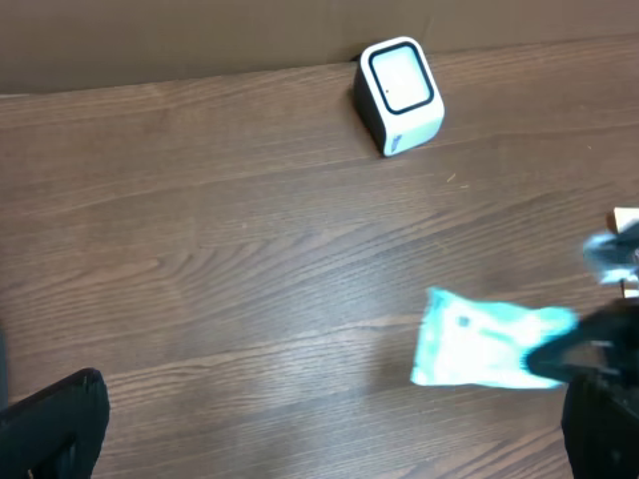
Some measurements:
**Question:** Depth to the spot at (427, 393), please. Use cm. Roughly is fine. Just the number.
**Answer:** 49

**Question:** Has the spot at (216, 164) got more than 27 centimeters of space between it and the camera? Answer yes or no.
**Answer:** Yes

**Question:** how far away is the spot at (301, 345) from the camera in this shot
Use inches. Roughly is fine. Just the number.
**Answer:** 20

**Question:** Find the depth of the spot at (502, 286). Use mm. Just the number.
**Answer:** 546

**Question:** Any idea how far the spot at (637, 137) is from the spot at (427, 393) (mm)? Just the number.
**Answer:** 518

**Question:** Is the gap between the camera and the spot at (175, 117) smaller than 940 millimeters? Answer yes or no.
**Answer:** Yes

